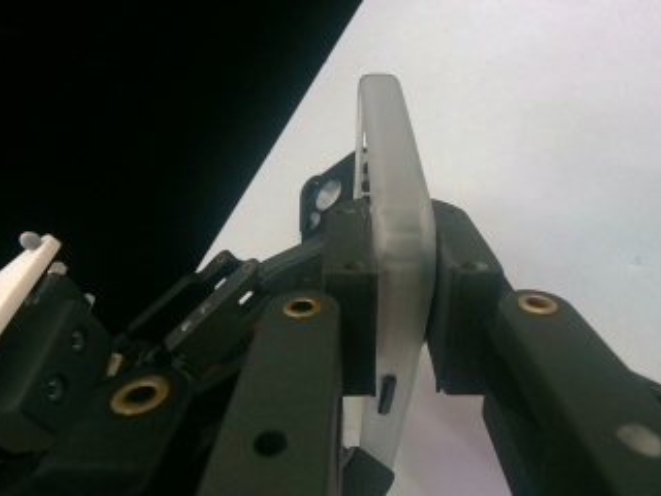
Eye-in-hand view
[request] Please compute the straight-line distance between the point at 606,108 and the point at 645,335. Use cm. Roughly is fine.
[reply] about 13 cm
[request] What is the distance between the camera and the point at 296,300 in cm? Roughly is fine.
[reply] about 8 cm
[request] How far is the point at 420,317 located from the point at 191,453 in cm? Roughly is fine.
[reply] about 5 cm
